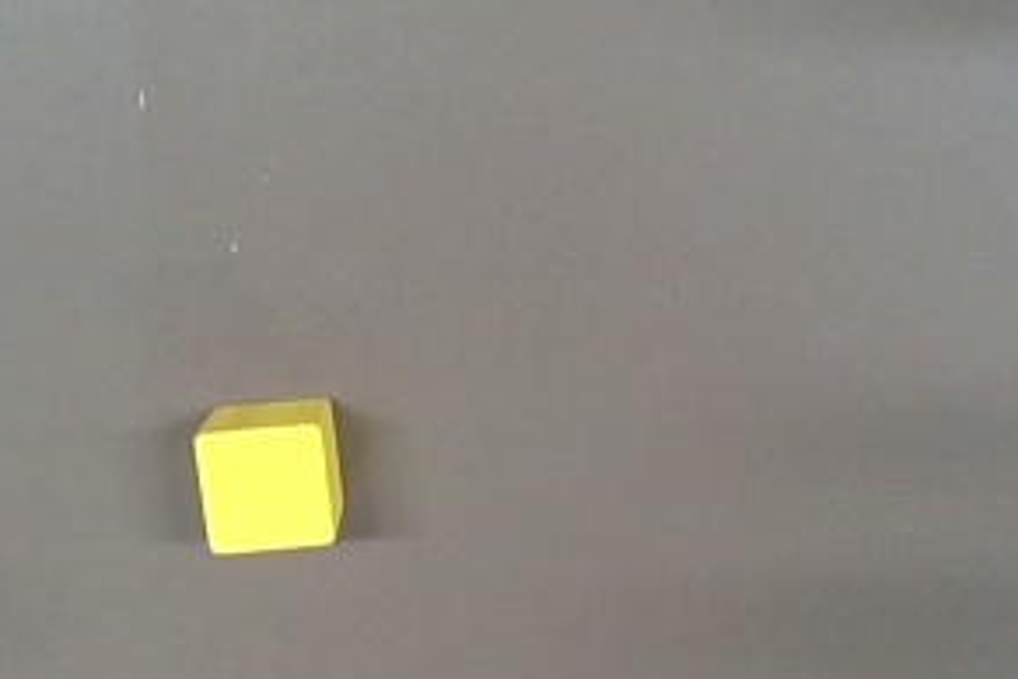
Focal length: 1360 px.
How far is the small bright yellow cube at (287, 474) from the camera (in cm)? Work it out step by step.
True size: about 5.3 cm
Opposite edges: (201, 484), (337, 469)
Size in pixels = sqrt((337 - 201)^2 + (484 - 469)^2) = 137 px
Depth = focal length * true size / size in pixels = 1360 * 5.3 / 137 = 52.6 cm
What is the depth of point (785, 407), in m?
0.57
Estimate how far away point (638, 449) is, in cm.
57.4
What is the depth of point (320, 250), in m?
0.55
